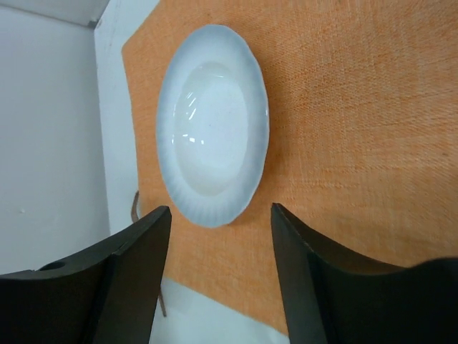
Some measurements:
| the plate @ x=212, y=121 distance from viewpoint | 29.2 centimetres. |
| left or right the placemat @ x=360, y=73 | Right. |
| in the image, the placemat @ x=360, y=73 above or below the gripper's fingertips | Above. |
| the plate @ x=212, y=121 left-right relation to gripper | Left. |
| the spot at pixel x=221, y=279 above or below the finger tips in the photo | Below. |
